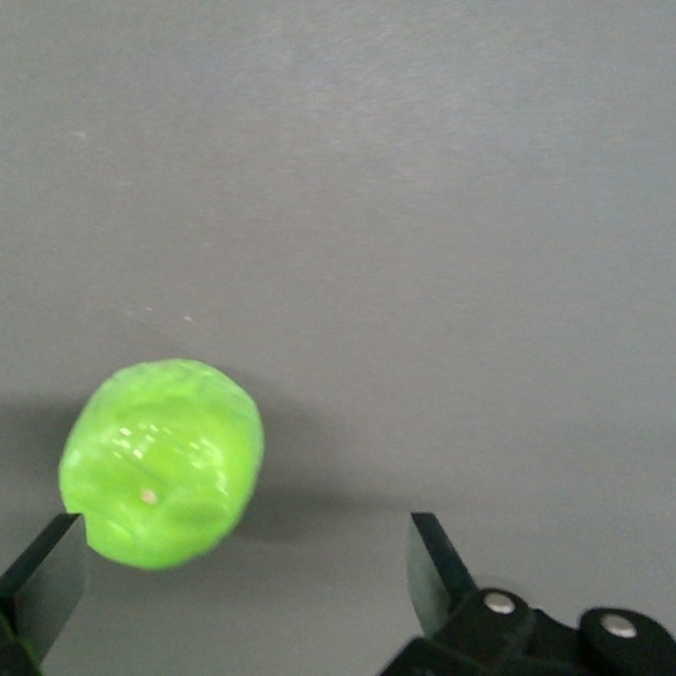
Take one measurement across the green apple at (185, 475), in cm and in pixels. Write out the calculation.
Actual size ~ 6.7 cm
Opposite edges: (77, 421), (247, 506)
Size in the image = sqrt((247 - 77)**2 + (506 - 421)**2) = 190 px
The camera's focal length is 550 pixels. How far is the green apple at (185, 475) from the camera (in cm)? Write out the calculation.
Depth = focal length * actual size / size in the image = 550 * 6.7 / 190 = 19.4 cm
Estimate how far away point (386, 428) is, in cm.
24.9
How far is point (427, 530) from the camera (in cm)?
13.5
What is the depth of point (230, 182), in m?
0.23
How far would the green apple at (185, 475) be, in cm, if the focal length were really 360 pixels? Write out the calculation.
Depth = focal length * actual size / size in the image = 360 * 6.7 / 190 = 12.7 cm
